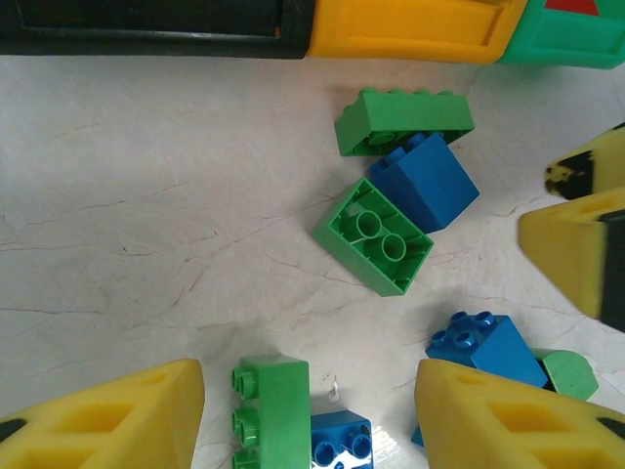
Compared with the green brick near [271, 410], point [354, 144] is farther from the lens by 5.4 centimetres.
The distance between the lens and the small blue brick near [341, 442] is 15.3 centimetres.
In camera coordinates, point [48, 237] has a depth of 14.6 centimetres.
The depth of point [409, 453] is 18.4 centimetres.
